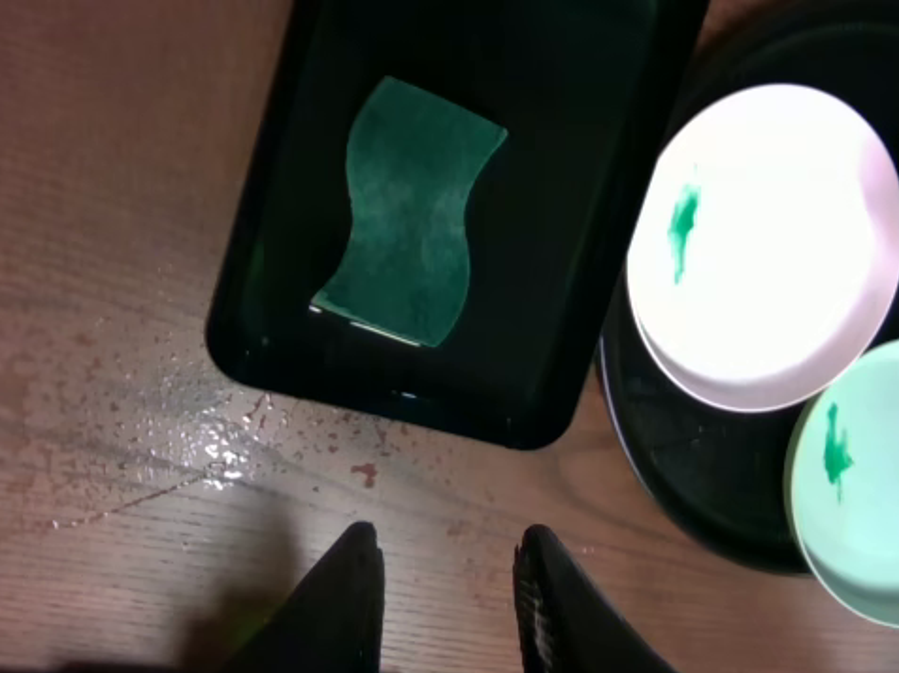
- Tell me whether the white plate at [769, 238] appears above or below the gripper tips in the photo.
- above
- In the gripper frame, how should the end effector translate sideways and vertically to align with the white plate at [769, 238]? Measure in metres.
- right by 0.191 meters and down by 0.033 meters
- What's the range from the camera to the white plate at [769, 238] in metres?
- 0.363 meters
